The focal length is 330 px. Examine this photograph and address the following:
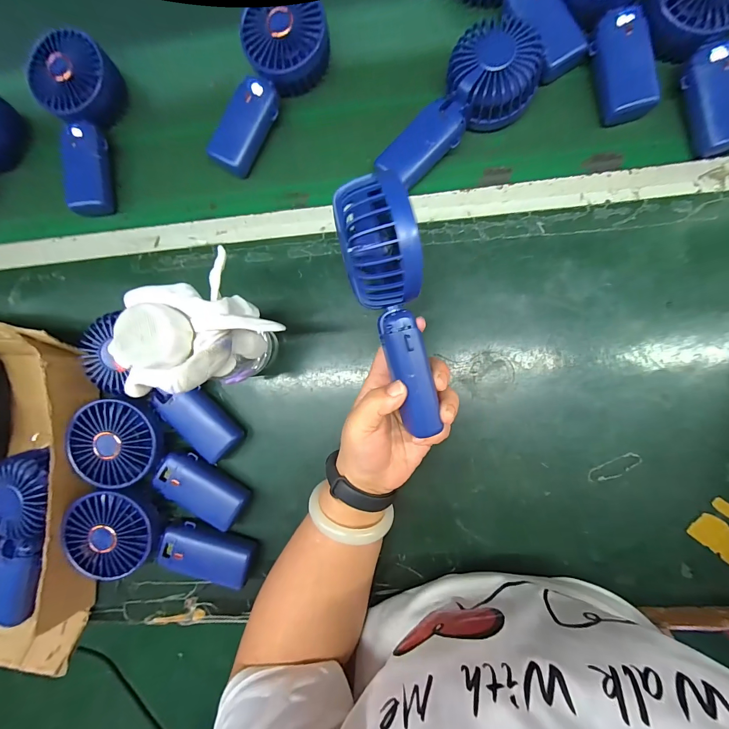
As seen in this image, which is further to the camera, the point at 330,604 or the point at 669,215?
the point at 669,215

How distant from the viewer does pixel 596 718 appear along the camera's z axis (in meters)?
0.165

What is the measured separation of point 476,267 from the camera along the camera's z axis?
0.332 metres

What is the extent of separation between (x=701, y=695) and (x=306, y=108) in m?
0.544

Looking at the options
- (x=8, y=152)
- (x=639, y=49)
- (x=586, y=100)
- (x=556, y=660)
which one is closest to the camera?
(x=556, y=660)

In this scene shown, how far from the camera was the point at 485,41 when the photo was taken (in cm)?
30.3

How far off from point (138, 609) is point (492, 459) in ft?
1.351

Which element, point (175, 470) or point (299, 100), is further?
point (299, 100)

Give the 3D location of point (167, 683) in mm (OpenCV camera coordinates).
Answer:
(-666, 1075, 1110)

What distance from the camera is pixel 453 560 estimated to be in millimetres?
333

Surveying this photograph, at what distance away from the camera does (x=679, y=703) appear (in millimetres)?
161

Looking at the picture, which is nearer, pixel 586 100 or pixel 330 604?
pixel 330 604

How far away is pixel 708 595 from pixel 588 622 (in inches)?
7.90

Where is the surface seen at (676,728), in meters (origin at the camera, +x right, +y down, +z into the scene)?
(0.147, 0.172, 0.155)

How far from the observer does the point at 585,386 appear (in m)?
0.323

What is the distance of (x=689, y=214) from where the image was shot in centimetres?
30.7

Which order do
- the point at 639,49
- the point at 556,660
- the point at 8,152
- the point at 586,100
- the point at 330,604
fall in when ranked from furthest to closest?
the point at 8,152
the point at 586,100
the point at 639,49
the point at 330,604
the point at 556,660

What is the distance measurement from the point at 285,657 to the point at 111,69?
1.977 feet

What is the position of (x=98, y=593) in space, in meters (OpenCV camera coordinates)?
(-0.292, 0.252, 0.362)

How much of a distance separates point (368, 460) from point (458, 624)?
0.129 meters

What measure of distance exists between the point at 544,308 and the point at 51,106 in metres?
0.564

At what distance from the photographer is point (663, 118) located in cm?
33.3

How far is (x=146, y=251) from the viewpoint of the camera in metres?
0.363
